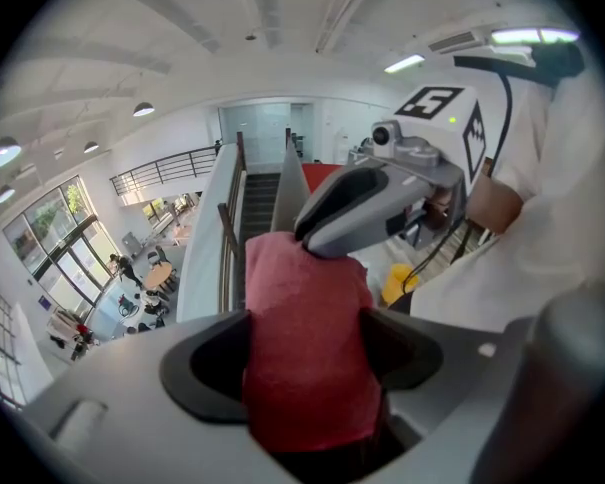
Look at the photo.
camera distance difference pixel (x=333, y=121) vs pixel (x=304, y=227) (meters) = 2.96
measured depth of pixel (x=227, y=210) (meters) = 2.45
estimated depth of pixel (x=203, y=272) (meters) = 1.84
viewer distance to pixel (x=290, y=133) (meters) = 3.05
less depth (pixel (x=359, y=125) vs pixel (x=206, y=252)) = pixel (x=206, y=252)
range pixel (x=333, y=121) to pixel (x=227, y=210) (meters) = 3.29
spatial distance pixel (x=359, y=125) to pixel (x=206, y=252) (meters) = 4.42
